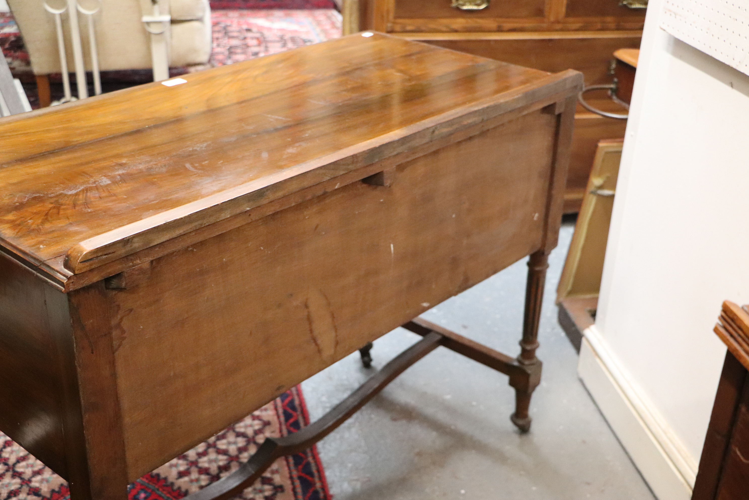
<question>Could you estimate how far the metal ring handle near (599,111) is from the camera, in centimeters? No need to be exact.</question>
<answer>Approximately 291 cm</answer>
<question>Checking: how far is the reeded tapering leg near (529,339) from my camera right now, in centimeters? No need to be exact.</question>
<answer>Approximately 236 cm</answer>
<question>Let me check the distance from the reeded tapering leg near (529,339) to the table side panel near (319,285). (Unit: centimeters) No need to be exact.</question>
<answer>Approximately 69 cm</answer>
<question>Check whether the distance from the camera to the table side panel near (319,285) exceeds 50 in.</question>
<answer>Yes</answer>
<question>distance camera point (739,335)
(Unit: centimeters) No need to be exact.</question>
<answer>Approximately 156 cm</answer>
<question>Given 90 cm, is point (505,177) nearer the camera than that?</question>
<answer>No</answer>
